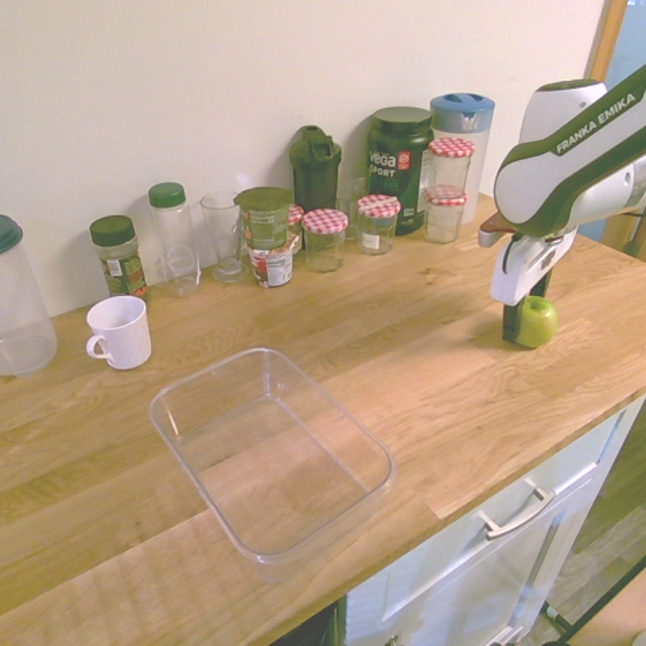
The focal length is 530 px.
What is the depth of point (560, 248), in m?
0.741
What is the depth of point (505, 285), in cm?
66.9
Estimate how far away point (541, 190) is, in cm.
51.5
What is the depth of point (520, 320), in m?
0.743
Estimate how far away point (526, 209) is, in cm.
53.5
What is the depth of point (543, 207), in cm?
52.1
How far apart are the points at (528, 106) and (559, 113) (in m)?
0.042
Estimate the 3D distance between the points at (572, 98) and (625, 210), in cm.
13.4
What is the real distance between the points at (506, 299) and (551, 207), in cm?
18.1
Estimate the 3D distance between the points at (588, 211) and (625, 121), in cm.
11.9
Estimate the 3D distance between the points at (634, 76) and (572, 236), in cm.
37.6
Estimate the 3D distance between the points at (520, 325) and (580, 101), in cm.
30.1
